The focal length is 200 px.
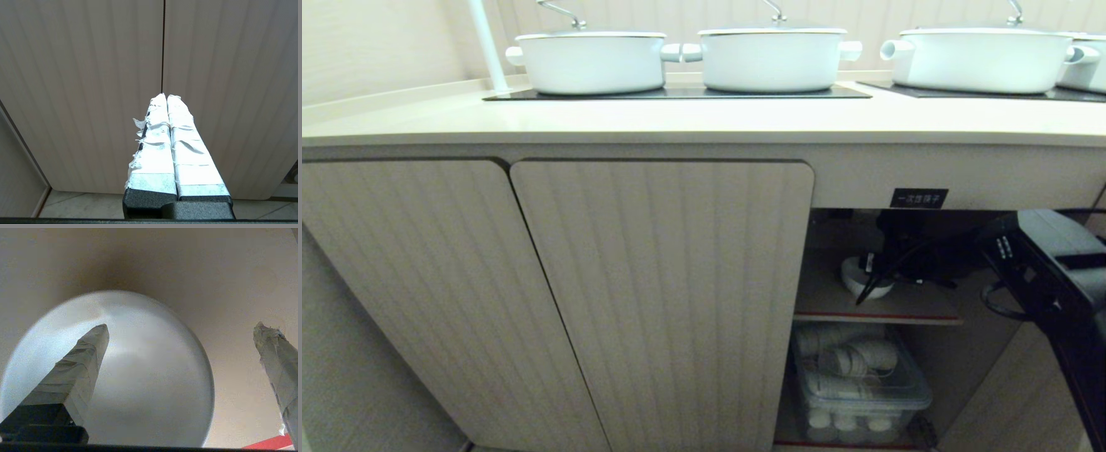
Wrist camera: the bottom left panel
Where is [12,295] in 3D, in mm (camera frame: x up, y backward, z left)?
(41, -199, 127)

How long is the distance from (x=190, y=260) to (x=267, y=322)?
9.3 centimetres

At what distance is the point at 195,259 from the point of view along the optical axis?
0.621 feet

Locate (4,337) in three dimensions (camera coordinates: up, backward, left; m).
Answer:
(0.002, -0.197, 0.133)

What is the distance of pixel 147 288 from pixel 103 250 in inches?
2.19

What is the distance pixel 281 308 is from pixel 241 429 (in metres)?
0.117

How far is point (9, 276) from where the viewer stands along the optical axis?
0.200 meters

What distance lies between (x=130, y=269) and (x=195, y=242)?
68 millimetres

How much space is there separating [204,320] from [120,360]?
0.085 meters

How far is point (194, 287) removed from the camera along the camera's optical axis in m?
0.189

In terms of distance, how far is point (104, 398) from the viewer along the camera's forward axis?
0.173 meters

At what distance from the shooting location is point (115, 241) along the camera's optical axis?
0.640 feet

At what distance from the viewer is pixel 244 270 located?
0.185 m

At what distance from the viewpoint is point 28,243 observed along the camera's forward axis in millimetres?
201

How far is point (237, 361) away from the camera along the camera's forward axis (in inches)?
6.90

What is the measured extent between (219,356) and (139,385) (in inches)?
2.98

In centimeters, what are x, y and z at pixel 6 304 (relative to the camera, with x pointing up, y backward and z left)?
(3.3, -19.9, 13.3)

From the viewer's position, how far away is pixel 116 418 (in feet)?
0.556
